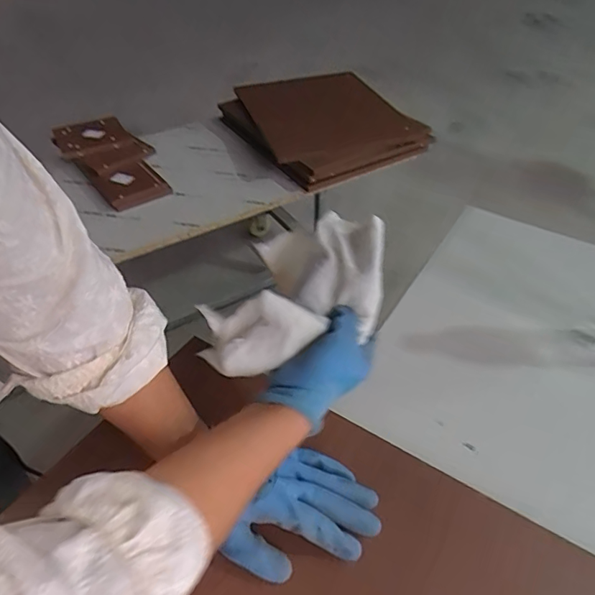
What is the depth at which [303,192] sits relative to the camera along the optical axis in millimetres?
1439

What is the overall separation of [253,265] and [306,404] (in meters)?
1.670

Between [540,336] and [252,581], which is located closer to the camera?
[252,581]

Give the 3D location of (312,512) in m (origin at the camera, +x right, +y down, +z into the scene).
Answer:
(0.014, 0.194, 0.440)

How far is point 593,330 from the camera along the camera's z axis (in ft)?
2.161

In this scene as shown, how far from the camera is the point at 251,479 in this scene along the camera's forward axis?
0.367 meters

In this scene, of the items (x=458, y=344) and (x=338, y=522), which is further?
(x=458, y=344)

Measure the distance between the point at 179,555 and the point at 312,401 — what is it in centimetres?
16.1

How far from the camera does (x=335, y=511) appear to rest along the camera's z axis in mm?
450

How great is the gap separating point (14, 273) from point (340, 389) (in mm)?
262

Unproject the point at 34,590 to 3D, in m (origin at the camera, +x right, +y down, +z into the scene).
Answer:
(-0.127, 0.142, 0.236)

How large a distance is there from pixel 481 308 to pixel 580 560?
0.332 m

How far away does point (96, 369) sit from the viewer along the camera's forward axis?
375 millimetres

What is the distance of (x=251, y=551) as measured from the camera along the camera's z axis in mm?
432

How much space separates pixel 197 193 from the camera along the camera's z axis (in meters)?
1.465

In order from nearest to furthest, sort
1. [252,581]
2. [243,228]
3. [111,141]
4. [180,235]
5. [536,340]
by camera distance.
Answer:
[252,581], [536,340], [180,235], [111,141], [243,228]

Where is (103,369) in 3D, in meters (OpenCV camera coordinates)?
(-0.150, 0.056, 0.376)

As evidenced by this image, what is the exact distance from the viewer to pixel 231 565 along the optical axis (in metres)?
0.435

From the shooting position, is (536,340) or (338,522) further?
(536,340)

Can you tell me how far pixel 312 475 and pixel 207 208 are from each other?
3.537 ft

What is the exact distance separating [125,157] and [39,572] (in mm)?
1499

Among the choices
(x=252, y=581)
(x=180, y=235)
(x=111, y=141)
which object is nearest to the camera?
(x=252, y=581)

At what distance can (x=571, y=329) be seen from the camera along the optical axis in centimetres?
66.6
